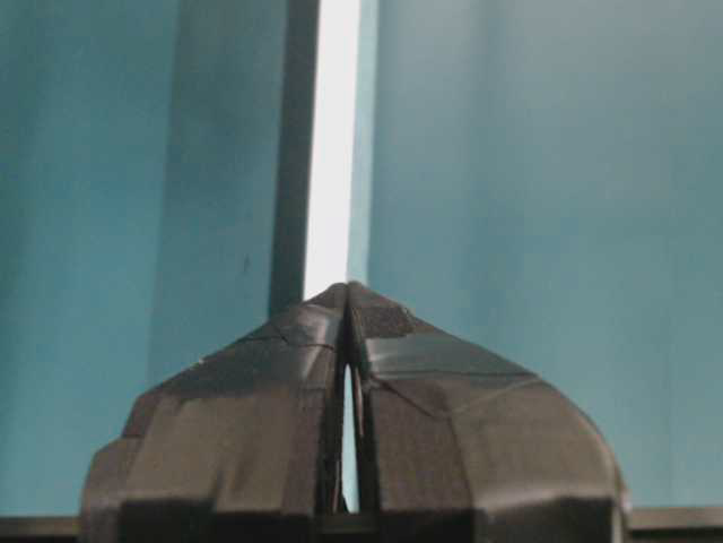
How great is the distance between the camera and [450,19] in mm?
345

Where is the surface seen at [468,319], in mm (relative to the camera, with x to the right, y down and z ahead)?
(54, 24, 325)

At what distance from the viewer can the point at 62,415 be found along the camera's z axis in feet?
1.01

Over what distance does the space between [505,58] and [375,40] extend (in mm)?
63

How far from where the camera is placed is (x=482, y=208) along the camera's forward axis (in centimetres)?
33.2

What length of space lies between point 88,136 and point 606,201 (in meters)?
0.24

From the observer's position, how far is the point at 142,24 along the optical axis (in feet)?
1.10

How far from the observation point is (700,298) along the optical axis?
332 mm

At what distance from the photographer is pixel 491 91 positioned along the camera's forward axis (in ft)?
1.12

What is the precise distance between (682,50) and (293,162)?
0.20 m

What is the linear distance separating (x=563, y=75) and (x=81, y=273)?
0.791 feet

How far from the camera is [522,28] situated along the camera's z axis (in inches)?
13.65

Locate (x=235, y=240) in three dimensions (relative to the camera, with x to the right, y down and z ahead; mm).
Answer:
(-51, -12, 322)

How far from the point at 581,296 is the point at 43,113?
0.849 feet

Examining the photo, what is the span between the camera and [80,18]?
1.095 ft

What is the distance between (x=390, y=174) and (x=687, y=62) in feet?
0.52

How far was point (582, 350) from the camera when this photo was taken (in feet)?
1.07

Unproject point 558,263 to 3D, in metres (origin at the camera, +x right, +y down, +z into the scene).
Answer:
(0.096, -0.002, 0.330)
